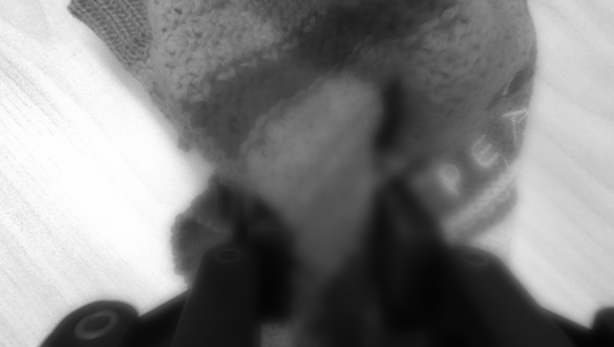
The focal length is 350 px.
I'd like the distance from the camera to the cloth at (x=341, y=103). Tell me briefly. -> About 0.075 metres from the camera.
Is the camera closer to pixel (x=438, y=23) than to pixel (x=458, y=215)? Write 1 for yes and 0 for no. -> 1
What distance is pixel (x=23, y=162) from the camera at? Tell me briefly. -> 0.118 metres.
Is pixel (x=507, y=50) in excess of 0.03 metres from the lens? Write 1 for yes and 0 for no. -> 1
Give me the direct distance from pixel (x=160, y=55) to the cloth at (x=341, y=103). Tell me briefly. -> Looks like 0.042 metres.
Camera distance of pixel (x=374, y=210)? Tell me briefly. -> About 0.084 metres.
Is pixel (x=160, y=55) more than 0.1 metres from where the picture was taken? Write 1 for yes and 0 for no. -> 0
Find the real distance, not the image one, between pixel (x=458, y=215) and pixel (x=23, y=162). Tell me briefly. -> Close to 0.143 metres.
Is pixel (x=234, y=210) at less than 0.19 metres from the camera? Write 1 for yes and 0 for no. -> 1
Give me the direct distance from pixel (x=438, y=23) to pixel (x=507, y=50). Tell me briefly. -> roughly 0.019 metres
